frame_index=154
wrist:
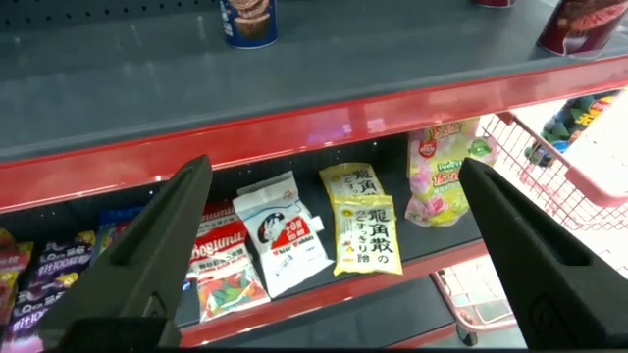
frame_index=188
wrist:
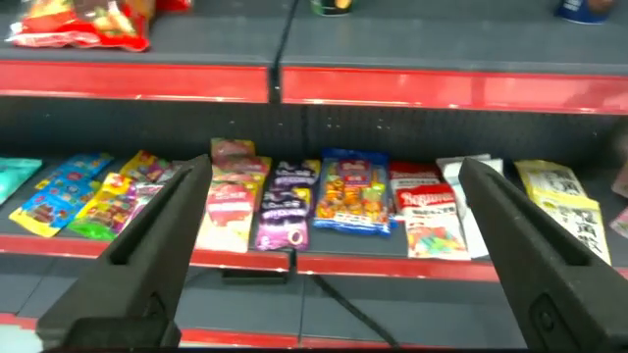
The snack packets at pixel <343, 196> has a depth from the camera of 71.5 centimetres.
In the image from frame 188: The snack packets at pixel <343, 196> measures 16.1 centimetres across.
